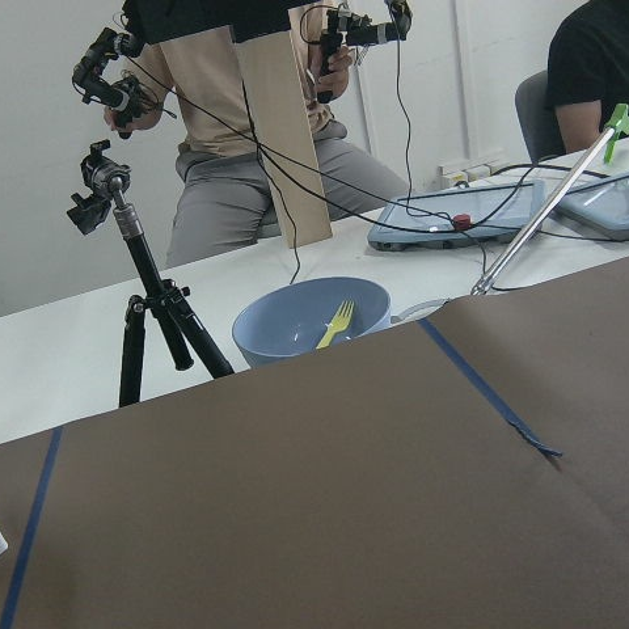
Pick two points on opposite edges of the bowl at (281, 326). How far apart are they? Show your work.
Real span ≈ 19.3 cm
Edges: (234, 337), (387, 292)
Span in the image = √((387 − 234)² + (337 − 292)²) = 159 px
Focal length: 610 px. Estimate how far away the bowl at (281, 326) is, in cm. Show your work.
Depth = focal length × real span / span in the image = 610 × 19.3 / 159 = 74.0 cm
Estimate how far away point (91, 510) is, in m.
0.504
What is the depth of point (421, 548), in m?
0.396
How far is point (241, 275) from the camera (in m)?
1.148
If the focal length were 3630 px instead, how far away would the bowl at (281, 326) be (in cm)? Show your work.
Depth = focal length × real span / span in the image = 3630 × 19.3 / 159 = 440.6 cm
